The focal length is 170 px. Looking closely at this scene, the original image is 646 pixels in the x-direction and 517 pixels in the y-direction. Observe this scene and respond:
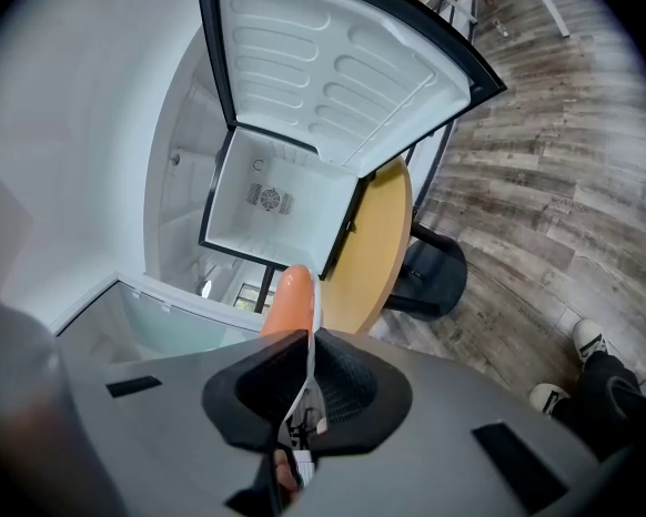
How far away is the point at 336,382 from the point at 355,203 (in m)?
0.558

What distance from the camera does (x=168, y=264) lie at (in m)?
2.516

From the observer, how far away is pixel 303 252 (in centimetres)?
73.9

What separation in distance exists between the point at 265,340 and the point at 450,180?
1.431m

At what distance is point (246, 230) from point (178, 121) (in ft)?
9.919

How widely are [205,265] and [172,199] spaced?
181.7 centimetres

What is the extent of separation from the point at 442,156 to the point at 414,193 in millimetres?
384

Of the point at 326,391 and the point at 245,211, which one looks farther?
the point at 245,211

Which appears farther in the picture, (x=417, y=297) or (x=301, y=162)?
(x=417, y=297)

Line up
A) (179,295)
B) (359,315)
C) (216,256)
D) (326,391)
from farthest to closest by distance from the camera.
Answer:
1. (216,256)
2. (179,295)
3. (359,315)
4. (326,391)

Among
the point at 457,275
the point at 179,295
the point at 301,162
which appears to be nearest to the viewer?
the point at 301,162

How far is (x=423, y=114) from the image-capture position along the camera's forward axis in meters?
0.209

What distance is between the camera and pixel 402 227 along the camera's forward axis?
34.1cm

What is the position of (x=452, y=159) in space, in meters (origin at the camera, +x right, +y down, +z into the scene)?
(0.985, -0.726, 0.965)

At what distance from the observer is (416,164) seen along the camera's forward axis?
128.5 cm

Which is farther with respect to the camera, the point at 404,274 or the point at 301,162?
the point at 404,274

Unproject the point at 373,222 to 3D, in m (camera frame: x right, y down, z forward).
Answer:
(0.143, -0.101, 0.456)

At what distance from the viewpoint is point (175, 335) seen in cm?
121.7

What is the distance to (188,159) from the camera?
85.66 inches

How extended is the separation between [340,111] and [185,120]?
135.51 inches

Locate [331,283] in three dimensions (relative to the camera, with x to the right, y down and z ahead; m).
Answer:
(0.031, 0.093, 0.617)

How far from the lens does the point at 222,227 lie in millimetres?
547

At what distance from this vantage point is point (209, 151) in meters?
2.590
